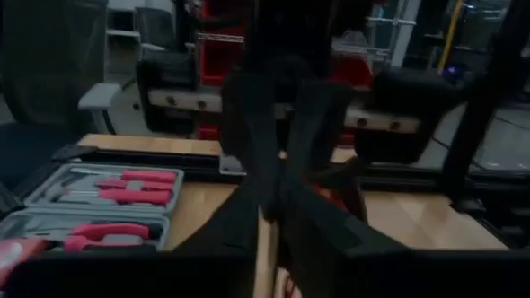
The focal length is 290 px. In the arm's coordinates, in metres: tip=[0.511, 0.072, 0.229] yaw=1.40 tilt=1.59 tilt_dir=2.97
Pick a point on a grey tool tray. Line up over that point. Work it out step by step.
Grey tool tray: at (101, 205)
Spot straight below the gripper: below the image
Gap right in the image ≈ -0.199 m
Gap up in the image ≈ 0.256 m
Image right, in the arm's axes = (cos(yaw), sin(yaw)) = (cos(1.40), sin(1.40)) = (0.170, 0.985)
Image up, in the arm's axes = (-sin(yaw), cos(yaw)) = (-0.985, 0.170)
Move = gap right × image right + gap up × image up = -0.199 × (0.170, 0.985) + 0.256 × (-0.985, 0.170) = (-0.286, -0.152) m
New position = tip + move = (0.511, 0.072) + (-0.286, -0.152) = (0.225, -0.080) m
Length of the move = √((-0.286)² + (-0.152)²) = 0.324 m
Lined up before moving (within 0.02 m)? 0.324 ≥ 0.02, so no
